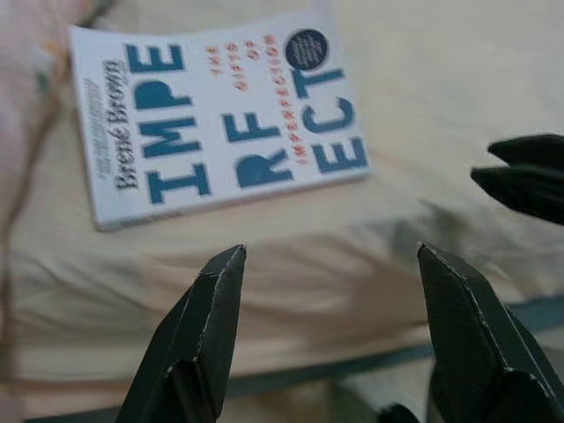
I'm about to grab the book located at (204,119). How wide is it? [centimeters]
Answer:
roughly 19.1 cm
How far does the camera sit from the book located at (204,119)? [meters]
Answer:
roughly 0.254 m
